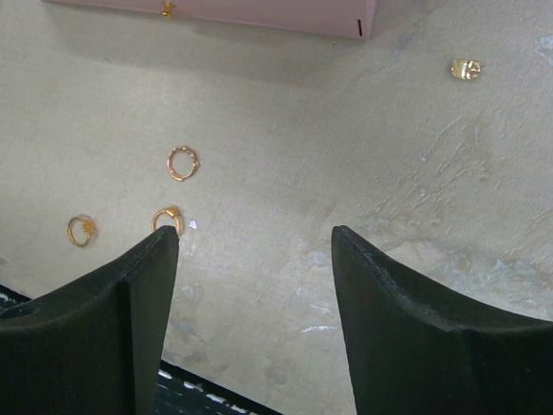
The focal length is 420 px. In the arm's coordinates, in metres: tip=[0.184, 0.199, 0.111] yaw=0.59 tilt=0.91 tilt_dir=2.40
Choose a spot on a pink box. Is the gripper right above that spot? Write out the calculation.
Pink box: pixel (311, 2)
Where the gripper would land: (305, 213)
Gap right in the image ≈ 0.014 m
Gap up in the image ≈ 0.099 m
Image right, in the arm's axes = (cos(yaw), sin(yaw)) = (cos(0.59), sin(0.59)) = (0.831, 0.556)
Image up, in the arm's axes = (-sin(yaw), cos(yaw)) = (-0.556, 0.831)
Move = gap right × image right + gap up × image up = 0.014 × (0.831, 0.556) + 0.099 × (-0.556, 0.831) = (-0.043, 0.090) m
New position = tip + move = (0.184, 0.199) + (-0.043, 0.090) = (0.141, 0.289) m
Length of the move = √((-0.043)² + 0.090²) = 0.100 m
Lined up (within 0.02 m)? 0.100 ≥ 0.02, so no
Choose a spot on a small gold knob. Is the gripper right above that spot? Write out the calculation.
Small gold knob: pixel (167, 12)
Where the gripper would land: (305, 213)
Gap right in the image ≈ -0.075 m
Gap up in the image ≈ 0.116 m
Image right, in the arm's axes = (cos(yaw), sin(yaw)) = (cos(0.59), sin(0.59)) = (0.831, 0.556)
Image up, in the arm's axes = (-sin(yaw), cos(yaw)) = (-0.556, 0.831)
Move = gap right × image right + gap up × image up = -0.075 × (0.831, 0.556) + 0.116 × (-0.556, 0.831) = (-0.127, 0.055) m
New position = tip + move = (0.184, 0.199) + (-0.127, 0.055) = (0.057, 0.254) m
Length of the move = √((-0.127)² + 0.055²) = 0.138 m
Lined up (within 0.02 m)? 0.138 ≥ 0.02, so no
